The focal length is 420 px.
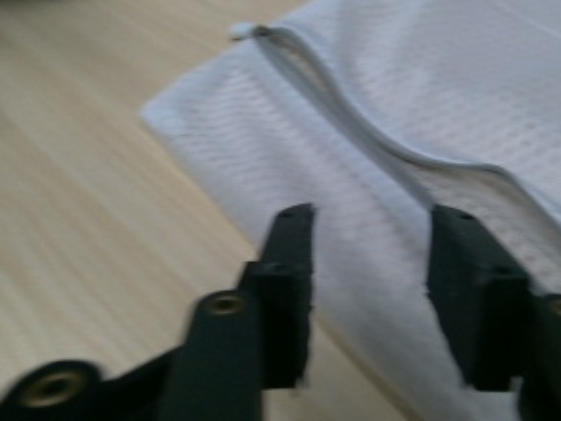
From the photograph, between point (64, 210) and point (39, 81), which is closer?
point (64, 210)

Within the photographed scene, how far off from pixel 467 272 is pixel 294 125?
11.9 centimetres

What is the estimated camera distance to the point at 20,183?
0.611 ft

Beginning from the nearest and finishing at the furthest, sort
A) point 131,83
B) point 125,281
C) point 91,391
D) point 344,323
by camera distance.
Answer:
point 91,391 < point 344,323 < point 125,281 < point 131,83

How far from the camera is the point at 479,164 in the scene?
0.14m

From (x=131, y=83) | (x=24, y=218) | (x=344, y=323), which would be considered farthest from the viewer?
(x=131, y=83)

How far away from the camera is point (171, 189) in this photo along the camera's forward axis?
175mm

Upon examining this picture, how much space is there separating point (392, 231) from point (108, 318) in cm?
10.3

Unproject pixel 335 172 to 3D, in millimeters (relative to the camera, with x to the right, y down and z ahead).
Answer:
(22, -15, 166)

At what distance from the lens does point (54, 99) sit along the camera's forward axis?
0.691 ft

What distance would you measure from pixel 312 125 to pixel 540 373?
0.14 metres

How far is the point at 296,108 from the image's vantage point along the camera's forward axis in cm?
18.2

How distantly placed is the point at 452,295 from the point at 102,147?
0.533 ft

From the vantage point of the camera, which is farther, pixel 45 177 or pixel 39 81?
pixel 39 81

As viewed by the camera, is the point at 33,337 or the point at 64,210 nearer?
the point at 33,337

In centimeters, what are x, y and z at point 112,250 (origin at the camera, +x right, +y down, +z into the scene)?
(-6.2, 1.5, 16.4)

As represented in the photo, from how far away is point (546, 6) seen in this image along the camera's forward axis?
0.20 m

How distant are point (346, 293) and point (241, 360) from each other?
0.289ft

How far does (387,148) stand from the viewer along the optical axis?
166mm

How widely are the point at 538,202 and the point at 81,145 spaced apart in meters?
0.19

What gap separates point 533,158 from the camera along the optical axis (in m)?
0.16

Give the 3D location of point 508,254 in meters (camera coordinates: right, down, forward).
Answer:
(0.044, 0.008, 0.075)

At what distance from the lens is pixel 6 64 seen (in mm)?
228
